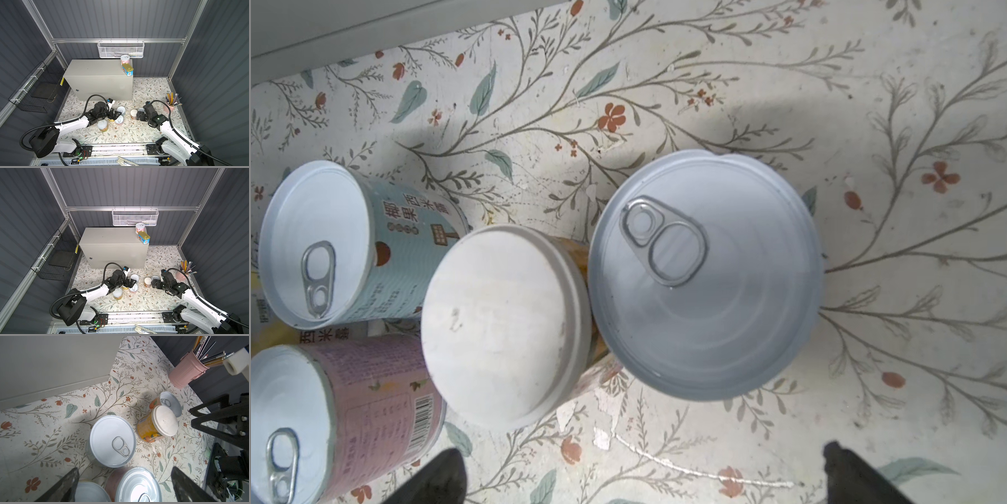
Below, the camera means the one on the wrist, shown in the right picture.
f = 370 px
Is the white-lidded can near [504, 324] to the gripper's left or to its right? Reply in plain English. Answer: Aligning the TCP with the white-lidded can near [504, 324] requires a shift to the left.
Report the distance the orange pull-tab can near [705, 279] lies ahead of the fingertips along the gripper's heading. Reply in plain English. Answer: The gripper's remaining advance to be level with the orange pull-tab can near [705, 279] is 4.2 cm.
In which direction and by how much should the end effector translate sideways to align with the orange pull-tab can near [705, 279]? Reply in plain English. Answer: With respect to the gripper tips, the lateral displacement of the orange pull-tab can near [705, 279] is 2.0 cm to the right.
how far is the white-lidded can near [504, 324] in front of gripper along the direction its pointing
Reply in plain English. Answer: The fingertips would draw even with the white-lidded can near [504, 324] after a forward move of 4.0 cm.
